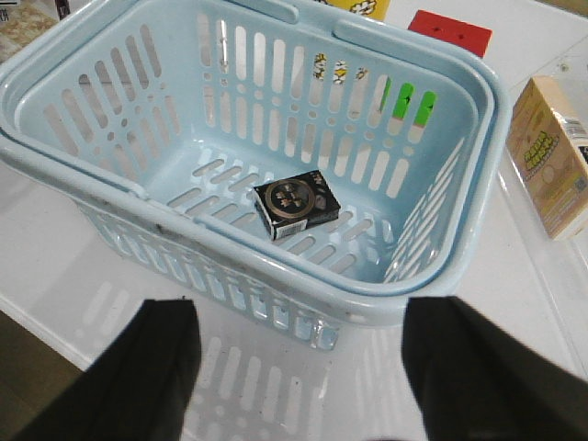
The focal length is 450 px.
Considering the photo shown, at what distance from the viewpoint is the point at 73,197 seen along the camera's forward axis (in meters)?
0.268

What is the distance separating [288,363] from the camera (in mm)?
386

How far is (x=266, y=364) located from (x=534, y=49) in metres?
0.579

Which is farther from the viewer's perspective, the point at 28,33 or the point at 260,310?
the point at 28,33

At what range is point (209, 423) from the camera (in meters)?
0.358

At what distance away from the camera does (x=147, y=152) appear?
45.1 centimetres

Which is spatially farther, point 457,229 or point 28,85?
point 28,85

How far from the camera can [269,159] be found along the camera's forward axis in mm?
493

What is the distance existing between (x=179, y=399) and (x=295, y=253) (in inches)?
13.53

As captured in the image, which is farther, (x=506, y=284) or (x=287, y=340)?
(x=506, y=284)

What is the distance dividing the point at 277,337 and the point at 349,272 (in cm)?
9.1

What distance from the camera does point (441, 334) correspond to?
9.8 cm

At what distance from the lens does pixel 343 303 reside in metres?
0.220

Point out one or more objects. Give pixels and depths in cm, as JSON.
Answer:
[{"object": "tan carton", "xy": [551, 155], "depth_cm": 45.3}, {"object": "small black box", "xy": [296, 206], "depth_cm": 43.7}]

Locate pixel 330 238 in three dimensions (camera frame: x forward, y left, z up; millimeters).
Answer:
(449, -39, -28)

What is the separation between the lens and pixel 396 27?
1.131 feet

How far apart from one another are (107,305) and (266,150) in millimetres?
218

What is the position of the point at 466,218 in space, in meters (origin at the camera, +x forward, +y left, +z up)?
(0.255, -0.098, -0.005)
